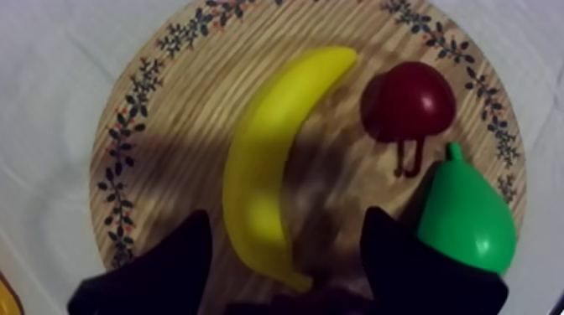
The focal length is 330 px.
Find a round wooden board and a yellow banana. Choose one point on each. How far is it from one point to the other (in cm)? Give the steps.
Round wooden board: at (126, 167), depth ≈ 20.3 cm
Yellow banana: at (268, 159), depth ≈ 18.2 cm
Difference in the image plane ≈ 9.8 cm
Depth difference = 20.3 - 18.2 = 2.1 cm
Distance = √(difference in the image plane² + depth difference²) = √(9.8² + 2.1²) = 10.0 cm
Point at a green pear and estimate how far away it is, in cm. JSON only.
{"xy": [466, 219], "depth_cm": 16.6}
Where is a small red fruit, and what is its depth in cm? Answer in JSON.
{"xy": [409, 100], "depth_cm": 17.3}
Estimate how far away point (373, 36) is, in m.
0.209
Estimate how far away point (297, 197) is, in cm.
21.6
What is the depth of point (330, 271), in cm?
21.7
